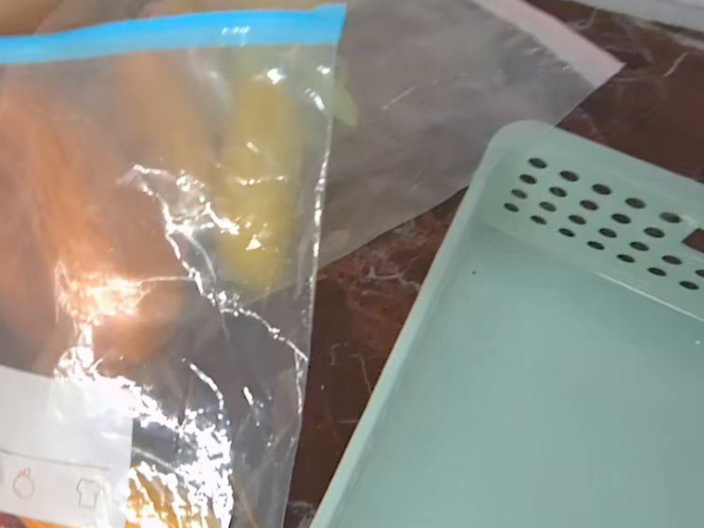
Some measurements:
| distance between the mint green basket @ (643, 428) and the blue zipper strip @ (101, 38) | 31.5 cm |
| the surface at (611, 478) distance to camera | 35.2 cm |
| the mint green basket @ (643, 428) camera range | 35.9 cm |
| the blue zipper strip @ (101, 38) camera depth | 23.9 cm |
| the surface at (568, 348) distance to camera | 37.0 cm |
